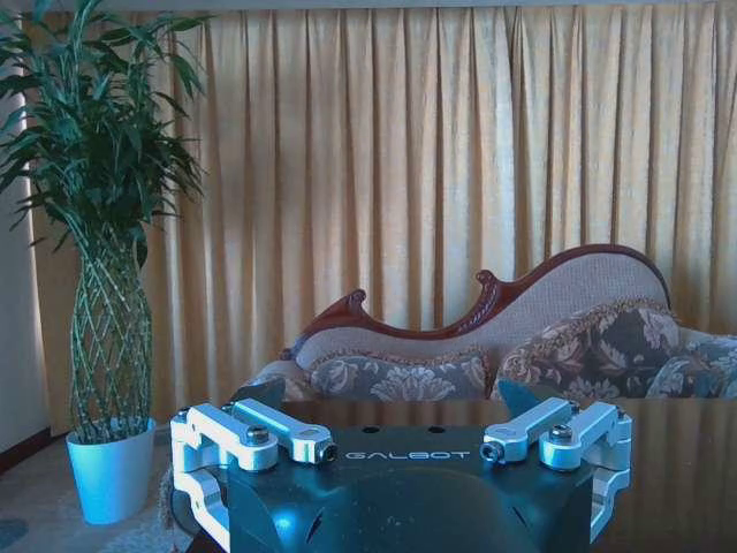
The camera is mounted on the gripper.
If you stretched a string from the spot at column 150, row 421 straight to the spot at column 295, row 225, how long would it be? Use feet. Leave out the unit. 3.9
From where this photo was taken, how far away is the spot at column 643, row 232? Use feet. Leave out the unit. 8.2
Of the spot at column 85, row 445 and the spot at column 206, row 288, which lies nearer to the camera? spot at column 85, row 445
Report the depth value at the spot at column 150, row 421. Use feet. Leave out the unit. 6.5
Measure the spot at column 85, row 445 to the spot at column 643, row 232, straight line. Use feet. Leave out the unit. 9.5
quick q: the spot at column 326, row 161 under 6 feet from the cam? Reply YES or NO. NO
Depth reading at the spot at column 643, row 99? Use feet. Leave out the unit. 8.0
